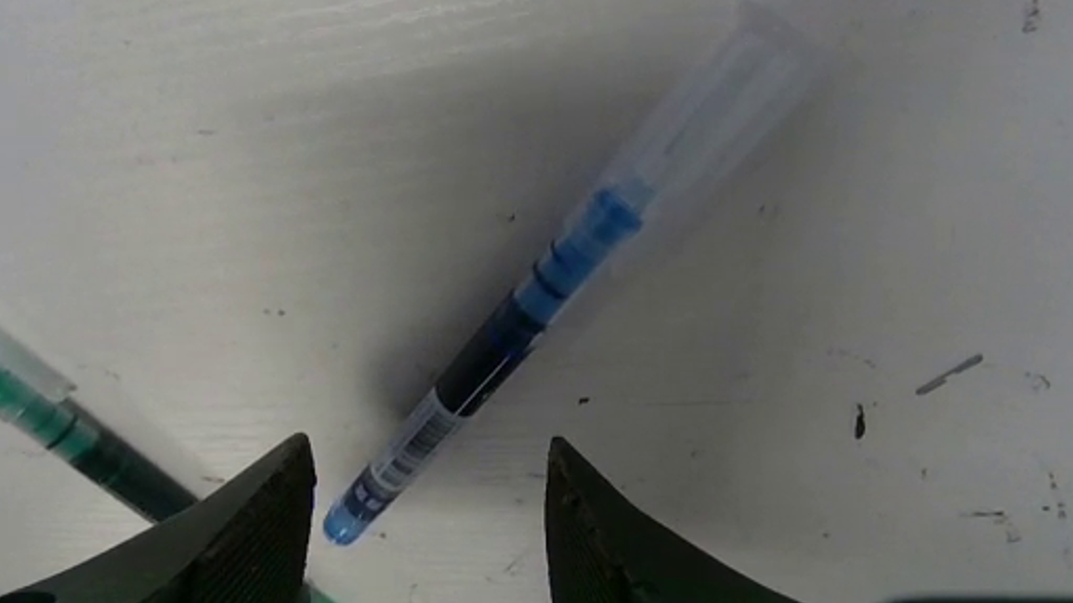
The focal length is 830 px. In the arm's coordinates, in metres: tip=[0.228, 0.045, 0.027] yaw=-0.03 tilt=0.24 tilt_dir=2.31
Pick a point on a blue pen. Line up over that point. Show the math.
Blue pen: pixel (717, 118)
Going straight down, the gripper lands at: (439, 413)
Error right in the picture: about 0.040 m
Error up in the picture: about 0.060 m
Picture right, in the arm's axes = (cos(yaw), sin(yaw)) = (cos(-0.03), sin(-0.03)) = (1.000, -0.030)
Picture up, in the arm's axes = (-sin(yaw), cos(yaw)) = (0.030, 1.000)
Move = error right * picture right + error up * picture up = 0.040 * (1.000, -0.030) + 0.060 * (0.030, 1.000) = (0.042, 0.059) m
Target = tip + move = (0.228, 0.045) + (0.042, 0.059) = (0.270, 0.104) m
Distance to move = sqrt(0.042^2 + 0.059^2) = 0.072 m
Lined up before moving (within 0.02 m)? 0.072 >= 0.02, so no
